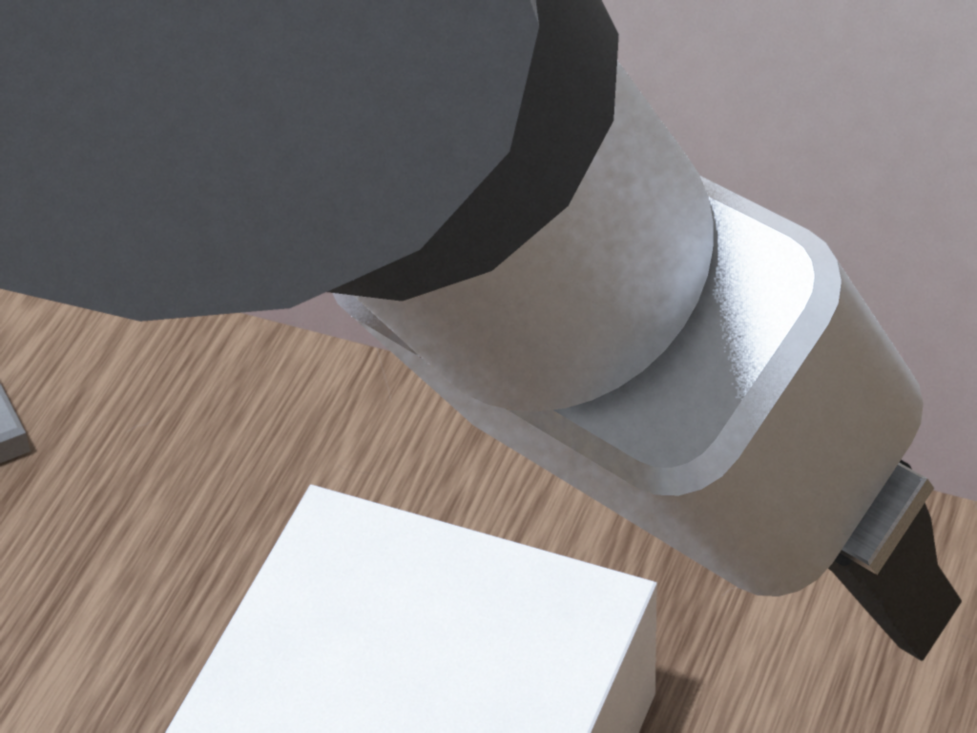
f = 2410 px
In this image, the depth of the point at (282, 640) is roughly 28.6 inches.
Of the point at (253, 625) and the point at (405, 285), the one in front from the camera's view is the point at (405, 285).
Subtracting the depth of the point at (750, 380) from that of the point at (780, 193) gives 27.1 inches.
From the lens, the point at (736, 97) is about 40.6 inches away.
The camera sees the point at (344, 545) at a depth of 29.6 inches.
